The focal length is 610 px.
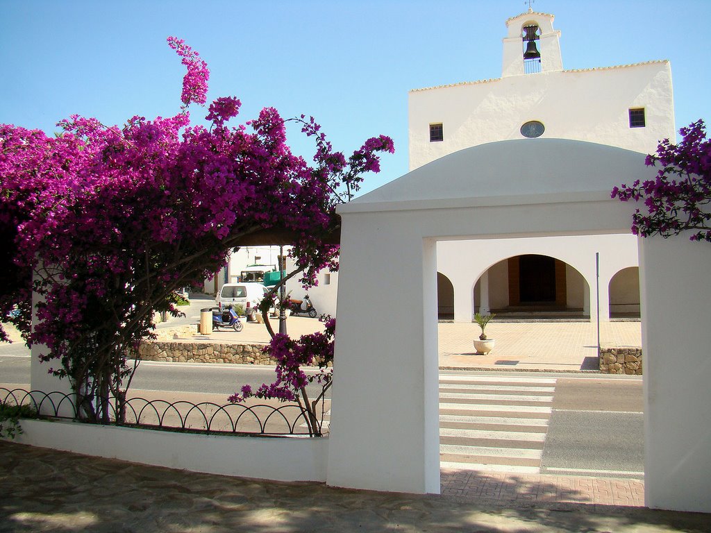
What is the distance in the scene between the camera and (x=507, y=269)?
3061cm

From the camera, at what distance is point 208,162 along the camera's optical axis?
548 cm

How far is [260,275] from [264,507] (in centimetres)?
3791

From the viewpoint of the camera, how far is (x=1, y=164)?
19.9 feet

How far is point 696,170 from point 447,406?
6.68 m

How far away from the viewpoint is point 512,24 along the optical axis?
92.5 ft

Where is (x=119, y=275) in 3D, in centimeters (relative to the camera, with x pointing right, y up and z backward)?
(-235, -9, -606)

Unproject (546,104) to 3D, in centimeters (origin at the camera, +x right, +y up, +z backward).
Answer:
(877, 744, -2798)

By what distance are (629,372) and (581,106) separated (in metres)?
18.1

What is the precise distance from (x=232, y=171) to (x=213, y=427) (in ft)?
15.3

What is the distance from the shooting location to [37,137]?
21.2 feet

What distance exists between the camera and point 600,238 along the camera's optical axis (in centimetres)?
2383

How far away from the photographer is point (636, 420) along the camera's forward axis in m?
8.91

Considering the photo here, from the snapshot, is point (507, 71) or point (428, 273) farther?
point (507, 71)

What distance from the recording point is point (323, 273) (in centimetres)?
3125

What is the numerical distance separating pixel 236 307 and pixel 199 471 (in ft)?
76.4

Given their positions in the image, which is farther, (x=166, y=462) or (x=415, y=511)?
(x=166, y=462)

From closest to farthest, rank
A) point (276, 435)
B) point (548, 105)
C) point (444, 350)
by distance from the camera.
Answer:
point (276, 435)
point (444, 350)
point (548, 105)

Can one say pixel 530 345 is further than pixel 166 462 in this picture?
Yes

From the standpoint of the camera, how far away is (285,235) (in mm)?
5863

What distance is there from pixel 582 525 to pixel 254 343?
13114mm

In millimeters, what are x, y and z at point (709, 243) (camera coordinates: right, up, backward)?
(2596, 170, -4469)

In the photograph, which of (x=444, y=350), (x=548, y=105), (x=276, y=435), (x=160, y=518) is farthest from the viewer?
(x=548, y=105)
